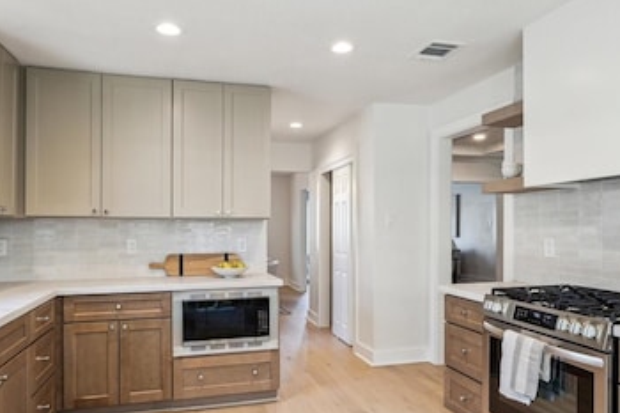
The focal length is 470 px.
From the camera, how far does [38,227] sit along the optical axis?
12.0 ft

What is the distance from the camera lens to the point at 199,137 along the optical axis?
12.4 ft

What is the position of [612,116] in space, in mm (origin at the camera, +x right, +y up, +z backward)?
(1409, 411, -2275)

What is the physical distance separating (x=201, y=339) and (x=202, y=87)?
1939 millimetres

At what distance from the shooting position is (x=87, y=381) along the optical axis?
302 cm

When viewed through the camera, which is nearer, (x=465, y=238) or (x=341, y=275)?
(x=341, y=275)

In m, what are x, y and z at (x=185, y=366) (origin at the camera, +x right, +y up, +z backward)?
(-0.87, -1.12, -3.21)

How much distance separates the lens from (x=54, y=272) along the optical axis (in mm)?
3654

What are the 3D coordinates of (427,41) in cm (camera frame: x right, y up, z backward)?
(74, 102, -308)

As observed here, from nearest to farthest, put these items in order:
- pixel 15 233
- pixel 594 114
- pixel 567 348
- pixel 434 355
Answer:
1. pixel 567 348
2. pixel 594 114
3. pixel 15 233
4. pixel 434 355

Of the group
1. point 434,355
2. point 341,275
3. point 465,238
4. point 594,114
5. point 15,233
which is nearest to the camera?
point 594,114

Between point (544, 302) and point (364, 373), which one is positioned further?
point (364, 373)

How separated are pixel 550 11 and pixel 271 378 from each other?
288cm

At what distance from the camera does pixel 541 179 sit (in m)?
2.70

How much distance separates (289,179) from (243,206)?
6199mm

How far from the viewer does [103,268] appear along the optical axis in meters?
3.77

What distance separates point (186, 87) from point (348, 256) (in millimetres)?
2550

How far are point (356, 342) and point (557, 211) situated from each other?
2.49 metres

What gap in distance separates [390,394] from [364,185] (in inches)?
79.6

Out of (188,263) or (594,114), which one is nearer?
(594,114)

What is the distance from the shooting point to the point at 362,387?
375 cm

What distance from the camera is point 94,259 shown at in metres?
3.76

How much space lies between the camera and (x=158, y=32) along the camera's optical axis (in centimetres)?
293
